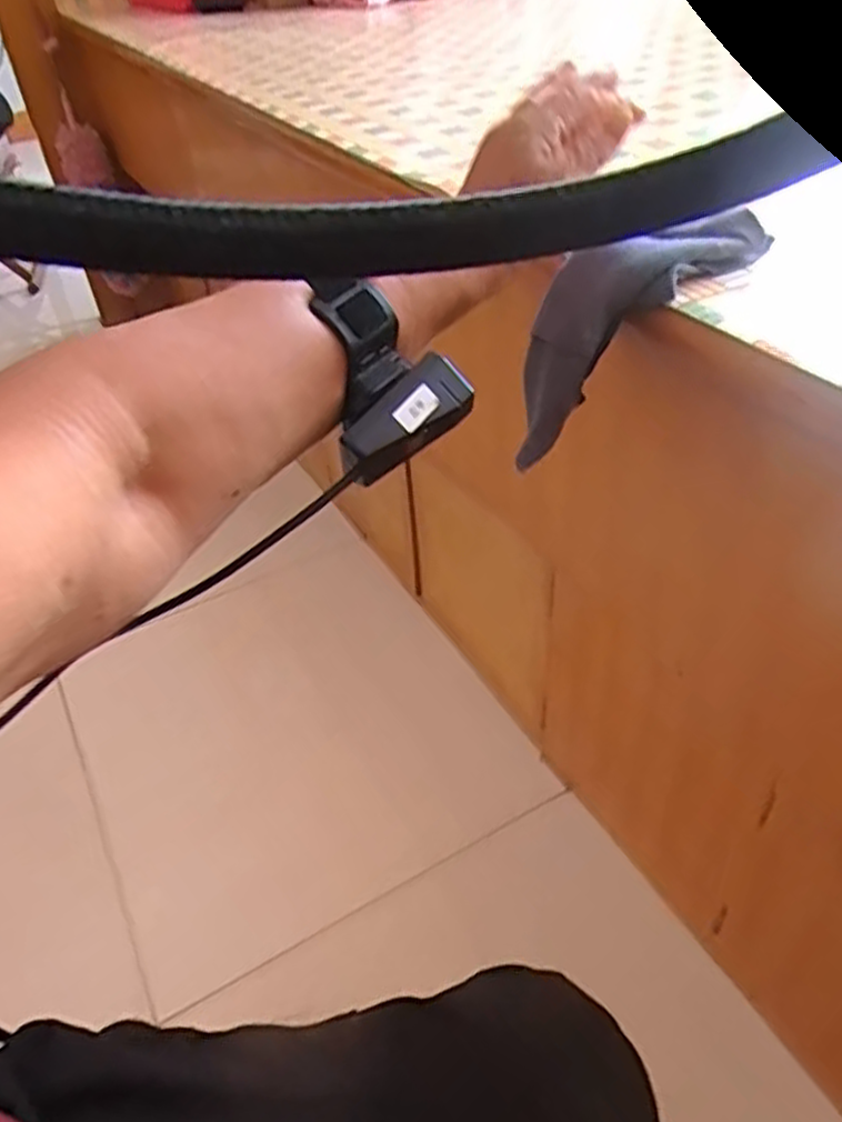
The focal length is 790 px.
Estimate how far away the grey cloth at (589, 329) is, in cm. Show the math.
Opposite edges: (516, 468), (770, 235)
Real span ≈ 20.9 cm
Span in pixels = √((770 - 516)² + (468 - 235)²) = 345 px
Distance from the camera = focal length · real span / span in pixels = 790 · 20.9 / 345 = 47.9 cm
